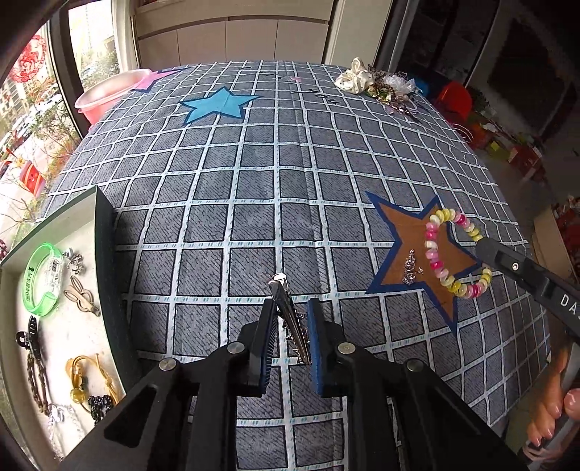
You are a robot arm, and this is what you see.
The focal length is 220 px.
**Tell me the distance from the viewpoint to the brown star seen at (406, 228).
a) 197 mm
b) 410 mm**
a

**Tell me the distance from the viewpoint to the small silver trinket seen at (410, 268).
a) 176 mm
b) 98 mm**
a

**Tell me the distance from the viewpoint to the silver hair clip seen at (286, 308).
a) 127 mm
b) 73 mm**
a

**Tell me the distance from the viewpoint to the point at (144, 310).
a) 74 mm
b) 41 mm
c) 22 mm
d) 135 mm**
d

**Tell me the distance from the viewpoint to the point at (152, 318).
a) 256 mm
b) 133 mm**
b

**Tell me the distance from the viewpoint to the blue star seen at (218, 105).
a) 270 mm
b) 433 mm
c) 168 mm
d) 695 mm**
a

